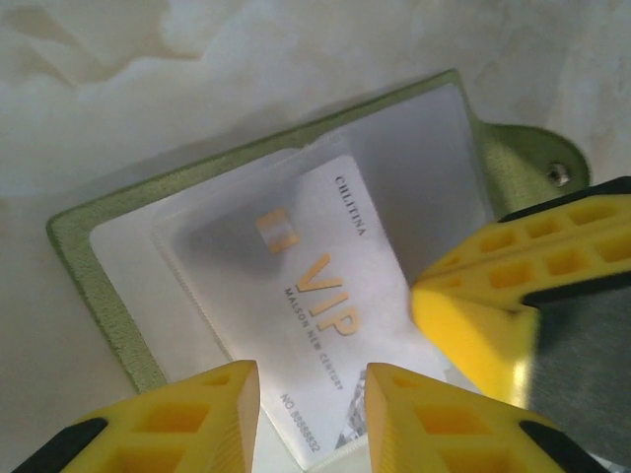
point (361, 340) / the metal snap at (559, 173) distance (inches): 5.4
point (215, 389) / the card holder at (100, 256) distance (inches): 2.1
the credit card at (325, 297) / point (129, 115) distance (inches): 3.0
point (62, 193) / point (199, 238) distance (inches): 1.4
